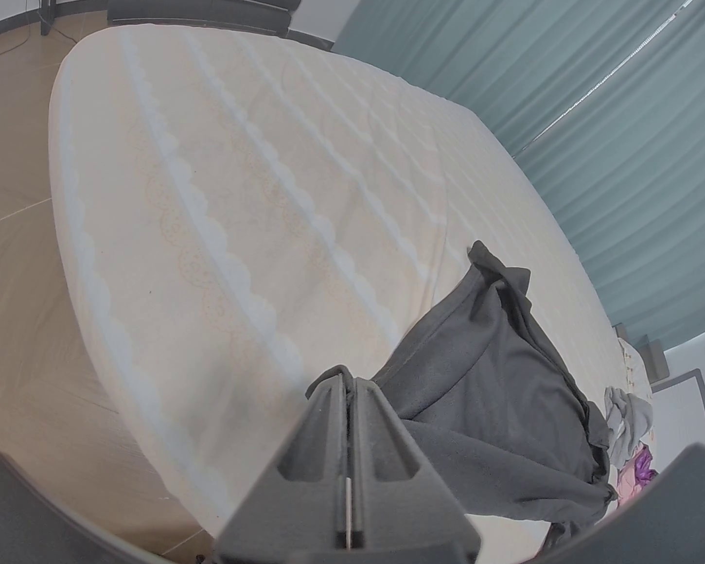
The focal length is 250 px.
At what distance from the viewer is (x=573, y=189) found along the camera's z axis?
42.31 inches

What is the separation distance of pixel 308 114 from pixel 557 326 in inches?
21.08

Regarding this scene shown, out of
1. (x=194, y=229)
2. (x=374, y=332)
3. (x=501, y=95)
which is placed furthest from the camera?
(x=501, y=95)

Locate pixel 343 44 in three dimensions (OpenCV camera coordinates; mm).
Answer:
(-64, -1895, 1494)

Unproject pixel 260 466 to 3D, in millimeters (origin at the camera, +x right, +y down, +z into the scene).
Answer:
(-46, 96, 111)

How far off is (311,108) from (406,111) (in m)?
0.264

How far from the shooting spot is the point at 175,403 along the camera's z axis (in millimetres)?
104

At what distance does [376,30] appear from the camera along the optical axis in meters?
1.296

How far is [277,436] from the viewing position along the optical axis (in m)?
0.122

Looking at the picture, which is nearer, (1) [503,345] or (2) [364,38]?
(1) [503,345]

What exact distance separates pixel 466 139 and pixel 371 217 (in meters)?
0.588

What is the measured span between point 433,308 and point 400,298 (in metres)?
0.036

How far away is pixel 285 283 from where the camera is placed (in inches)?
6.19

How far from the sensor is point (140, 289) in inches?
4.37

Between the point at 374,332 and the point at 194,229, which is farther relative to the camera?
the point at 374,332

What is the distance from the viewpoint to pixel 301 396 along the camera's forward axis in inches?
5.38

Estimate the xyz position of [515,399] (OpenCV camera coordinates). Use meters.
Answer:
(0.175, 0.132, 0.235)

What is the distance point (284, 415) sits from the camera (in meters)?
0.128

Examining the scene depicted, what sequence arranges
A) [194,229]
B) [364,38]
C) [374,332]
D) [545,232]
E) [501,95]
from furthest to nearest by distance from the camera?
[364,38]
[501,95]
[545,232]
[374,332]
[194,229]

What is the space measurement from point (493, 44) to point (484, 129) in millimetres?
671

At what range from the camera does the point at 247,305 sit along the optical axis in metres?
0.140

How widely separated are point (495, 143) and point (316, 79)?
0.997 meters

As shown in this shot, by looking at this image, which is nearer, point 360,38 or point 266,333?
point 266,333
